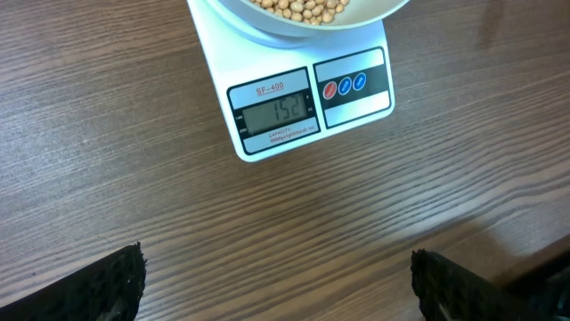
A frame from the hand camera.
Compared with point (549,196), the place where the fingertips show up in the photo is lower.
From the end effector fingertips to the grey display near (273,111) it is 0.156 meters.
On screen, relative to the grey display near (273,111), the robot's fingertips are lower.
